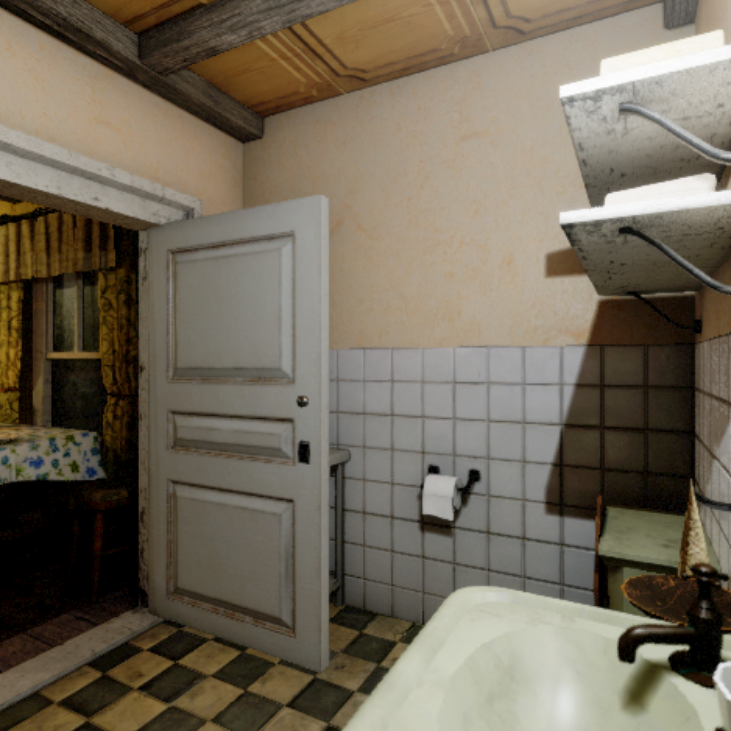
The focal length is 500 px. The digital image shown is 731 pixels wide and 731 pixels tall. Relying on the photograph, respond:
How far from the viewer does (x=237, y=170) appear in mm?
3175

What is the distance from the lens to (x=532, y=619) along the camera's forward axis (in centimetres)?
88

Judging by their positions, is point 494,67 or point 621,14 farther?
point 494,67

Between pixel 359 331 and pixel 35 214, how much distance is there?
10.0ft

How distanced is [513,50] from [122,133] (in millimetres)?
1957

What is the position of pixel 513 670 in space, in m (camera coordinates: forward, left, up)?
(0.82, -0.24, -0.50)

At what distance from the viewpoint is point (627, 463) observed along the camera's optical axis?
2.18 m

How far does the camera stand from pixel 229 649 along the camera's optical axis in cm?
243

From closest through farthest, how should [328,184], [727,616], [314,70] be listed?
[727,616]
[314,70]
[328,184]

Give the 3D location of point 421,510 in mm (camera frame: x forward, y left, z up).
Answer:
(2646, -298, -767)

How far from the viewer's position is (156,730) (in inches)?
75.0

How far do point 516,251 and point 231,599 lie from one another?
2181 mm

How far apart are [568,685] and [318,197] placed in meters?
1.94

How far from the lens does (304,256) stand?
2.22 m

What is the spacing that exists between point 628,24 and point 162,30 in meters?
2.08

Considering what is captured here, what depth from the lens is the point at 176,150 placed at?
2.76m

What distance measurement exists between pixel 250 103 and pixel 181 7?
2.67ft

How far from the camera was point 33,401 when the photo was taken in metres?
4.31

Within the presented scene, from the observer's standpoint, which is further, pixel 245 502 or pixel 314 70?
pixel 314 70

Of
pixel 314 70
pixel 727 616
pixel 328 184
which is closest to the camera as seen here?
pixel 727 616

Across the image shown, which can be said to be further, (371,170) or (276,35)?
(371,170)

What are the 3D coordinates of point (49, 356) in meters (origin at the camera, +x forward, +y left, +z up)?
(4.29, 2.70, 0.08)

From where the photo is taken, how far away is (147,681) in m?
2.19
